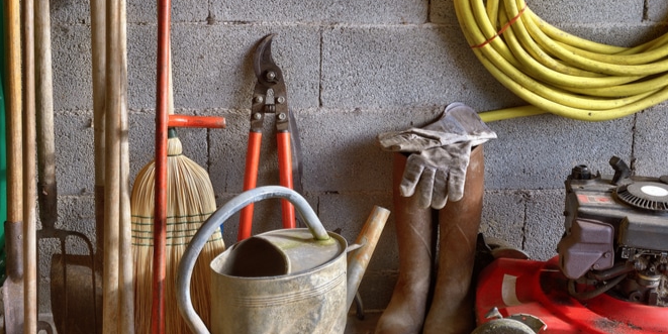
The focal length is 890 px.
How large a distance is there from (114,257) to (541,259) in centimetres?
151

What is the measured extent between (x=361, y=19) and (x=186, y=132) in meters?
0.68

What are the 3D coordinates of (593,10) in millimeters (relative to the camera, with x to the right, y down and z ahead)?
(851, -513, 2906)

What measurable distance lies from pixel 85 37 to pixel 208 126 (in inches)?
21.4

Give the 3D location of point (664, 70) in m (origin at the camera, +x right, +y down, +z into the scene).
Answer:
(1.05, -0.31, 2.81)

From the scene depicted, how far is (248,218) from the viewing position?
284cm

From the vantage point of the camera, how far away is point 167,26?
95.4 inches

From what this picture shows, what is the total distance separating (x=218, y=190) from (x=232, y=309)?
2.11ft

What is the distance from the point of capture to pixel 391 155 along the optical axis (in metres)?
3.00

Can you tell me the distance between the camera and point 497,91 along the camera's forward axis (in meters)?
2.97

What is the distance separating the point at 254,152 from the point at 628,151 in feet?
4.23

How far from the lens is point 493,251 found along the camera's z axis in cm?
296

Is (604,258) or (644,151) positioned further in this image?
(644,151)

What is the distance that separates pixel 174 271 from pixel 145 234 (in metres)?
0.14

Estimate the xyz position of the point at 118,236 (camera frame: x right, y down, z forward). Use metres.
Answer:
(-0.62, 0.20, 2.53)

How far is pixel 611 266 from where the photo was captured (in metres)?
2.59

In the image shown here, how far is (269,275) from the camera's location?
2529 mm

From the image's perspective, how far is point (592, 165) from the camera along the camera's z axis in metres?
3.07

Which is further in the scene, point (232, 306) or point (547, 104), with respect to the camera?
point (547, 104)

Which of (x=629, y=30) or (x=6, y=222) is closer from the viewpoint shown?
(x=6, y=222)

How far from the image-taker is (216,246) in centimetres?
268
